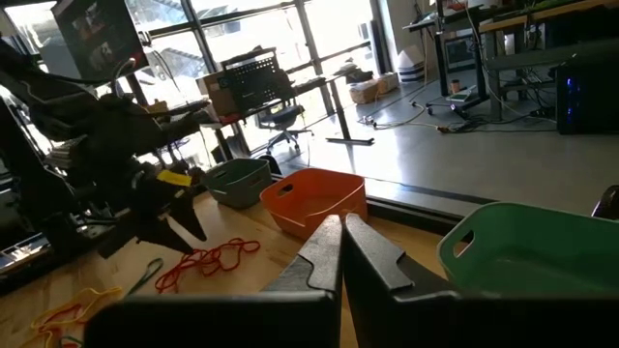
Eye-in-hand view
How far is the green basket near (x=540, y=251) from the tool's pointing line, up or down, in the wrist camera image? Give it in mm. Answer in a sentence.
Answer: In end-effector coordinates, the vertical delta from the gripper's pointing axis to the green basket near (x=540, y=251) is 104 mm down.
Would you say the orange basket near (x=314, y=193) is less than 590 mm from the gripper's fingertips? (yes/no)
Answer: Yes.
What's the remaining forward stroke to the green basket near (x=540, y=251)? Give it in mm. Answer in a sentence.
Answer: The axial distance from the jaws to the green basket near (x=540, y=251) is 136 mm.
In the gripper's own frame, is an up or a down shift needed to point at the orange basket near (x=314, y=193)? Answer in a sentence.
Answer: In the tool frame, pointing straight at the orange basket near (x=314, y=193) requires the gripper to move down.
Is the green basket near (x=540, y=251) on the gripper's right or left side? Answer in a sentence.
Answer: From the hand's current position, the green basket near (x=540, y=251) is to the right.
